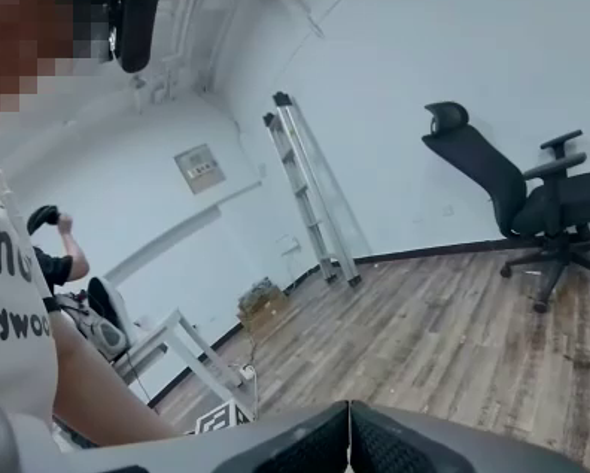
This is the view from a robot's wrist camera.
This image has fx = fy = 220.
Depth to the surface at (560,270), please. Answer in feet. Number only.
1.9
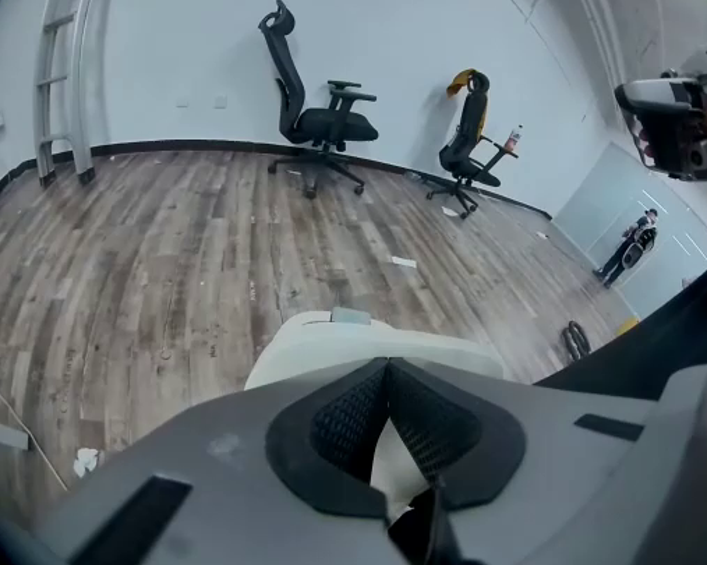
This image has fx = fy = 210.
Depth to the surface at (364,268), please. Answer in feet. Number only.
3.2
